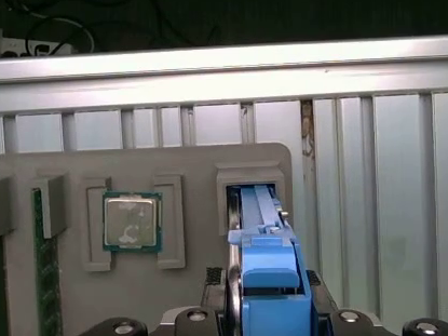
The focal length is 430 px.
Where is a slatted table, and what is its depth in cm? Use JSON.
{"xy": [413, 178], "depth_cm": 28.9}
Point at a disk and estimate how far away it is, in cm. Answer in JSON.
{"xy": [266, 261], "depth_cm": 13.3}
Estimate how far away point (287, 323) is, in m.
0.122
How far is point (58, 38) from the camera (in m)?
1.119
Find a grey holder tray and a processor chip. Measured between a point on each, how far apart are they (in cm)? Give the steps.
Grey holder tray: at (188, 162), depth: about 27.8 cm
Processor chip: at (131, 222), depth: about 26.6 cm
Gap across the image: about 5.0 cm
Depth gap = 27.8 - 26.6 = 1.2 cm
Total distance = sqrt(gap across the image^2 + depth gap^2) = sqrt(5.0^2 + 1.2^2) = 5.1 cm
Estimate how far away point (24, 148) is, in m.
0.285
